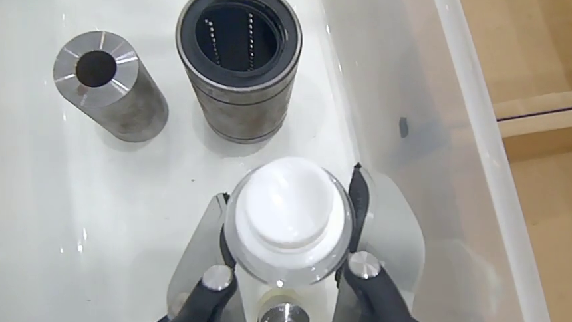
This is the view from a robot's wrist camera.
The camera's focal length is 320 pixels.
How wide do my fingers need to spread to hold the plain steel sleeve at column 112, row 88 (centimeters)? 3.6 cm
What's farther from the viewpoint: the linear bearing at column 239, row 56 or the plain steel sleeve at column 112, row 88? the linear bearing
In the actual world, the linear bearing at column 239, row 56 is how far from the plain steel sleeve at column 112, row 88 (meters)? 0.064 m
